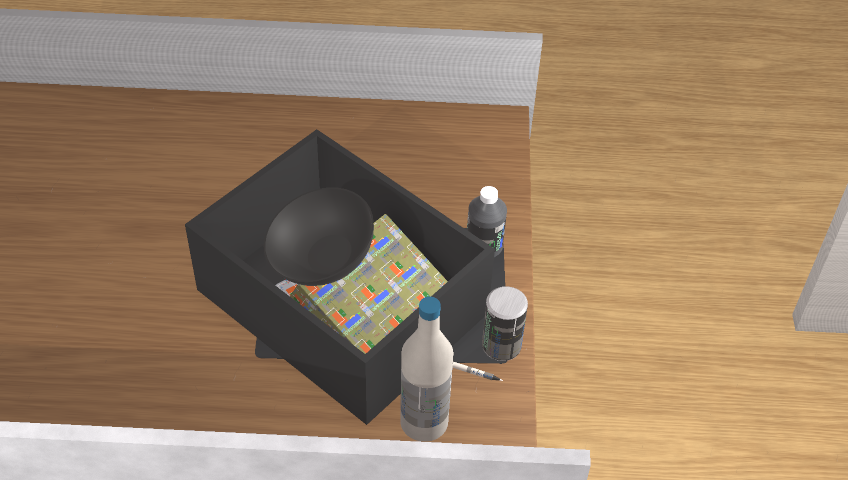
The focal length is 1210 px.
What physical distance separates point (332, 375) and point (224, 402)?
0.612ft

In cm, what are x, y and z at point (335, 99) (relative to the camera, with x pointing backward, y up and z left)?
(-239.5, 27.8, 17.5)

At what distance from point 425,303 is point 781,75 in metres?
2.14

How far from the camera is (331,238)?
198.1cm

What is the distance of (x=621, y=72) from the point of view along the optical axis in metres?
3.47

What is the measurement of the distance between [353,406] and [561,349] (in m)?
1.02

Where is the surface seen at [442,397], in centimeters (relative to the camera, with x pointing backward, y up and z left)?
(-181.3, -23.6, -2.8)

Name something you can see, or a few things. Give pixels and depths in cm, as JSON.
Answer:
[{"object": "can", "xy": [504, 323], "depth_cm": 191.2}, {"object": "bowl", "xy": [319, 236], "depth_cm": 198.9}]

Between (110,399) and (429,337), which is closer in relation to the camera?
(429,337)

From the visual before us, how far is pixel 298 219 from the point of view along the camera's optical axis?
198.7 cm

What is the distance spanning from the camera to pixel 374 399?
1877 mm

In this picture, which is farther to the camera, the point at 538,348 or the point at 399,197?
the point at 538,348

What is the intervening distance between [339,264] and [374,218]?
0.627 ft

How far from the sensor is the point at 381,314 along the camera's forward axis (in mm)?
1963

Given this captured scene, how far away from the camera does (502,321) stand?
190.9 centimetres

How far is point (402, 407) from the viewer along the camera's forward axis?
186.0 centimetres

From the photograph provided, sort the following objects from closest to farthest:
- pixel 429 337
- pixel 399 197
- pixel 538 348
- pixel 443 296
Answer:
1. pixel 429 337
2. pixel 443 296
3. pixel 399 197
4. pixel 538 348

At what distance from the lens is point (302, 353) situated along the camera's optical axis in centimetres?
191.9
